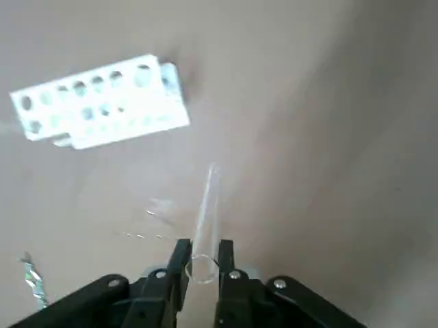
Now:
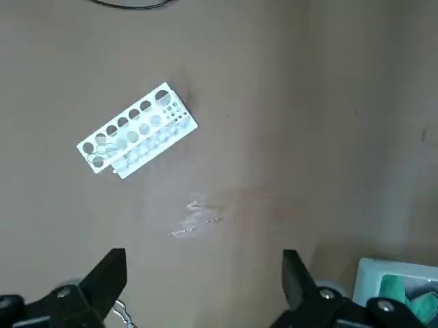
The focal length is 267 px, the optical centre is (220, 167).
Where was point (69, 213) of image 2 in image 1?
[5, 161]
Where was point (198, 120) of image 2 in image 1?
[193, 114]
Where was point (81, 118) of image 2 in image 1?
[45, 51]
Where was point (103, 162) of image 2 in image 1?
[42, 130]
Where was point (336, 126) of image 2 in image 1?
[363, 191]
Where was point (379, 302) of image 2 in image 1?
on the gripper
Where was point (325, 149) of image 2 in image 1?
[336, 212]
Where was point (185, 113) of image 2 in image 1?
[178, 98]
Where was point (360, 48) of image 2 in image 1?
out of view
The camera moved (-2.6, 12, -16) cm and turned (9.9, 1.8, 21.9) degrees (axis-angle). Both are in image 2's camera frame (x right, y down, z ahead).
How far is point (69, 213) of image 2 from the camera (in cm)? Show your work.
In image 1: (5, 161)
Lens distortion: small
Corrected for the turn = (5, 161) rotated by (-9.9, -1.8, -21.9) degrees = (6, 295)
Disparity in y = 295 - 213 = 82 px
Pixels from centre = 295 - 167 = 128 px
Depth = (focal length * move down - pixels from centre * move ahead) / disparity = (267 * 12 - 128 * (-16)) / 82 = (3204 - (-2048)) / 82 = 5252 / 82 = 64.0 cm
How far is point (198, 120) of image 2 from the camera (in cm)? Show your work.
In image 1: (193, 114)
Lens distortion: small
Corrected for the turn = (193, 114) rotated by (-9.9, -1.8, -21.9) degrees = (176, 175)
Disparity in y = 175 - 120 = 55 px
Pixels from centre = 175 - 167 = 8 px
Depth = (focal length * move down - pixels from centre * move ahead) / disparity = (267 * 12 - 8 * (-16)) / 55 = (3204 - (-128)) / 55 = 3332 / 55 = 60.6 cm
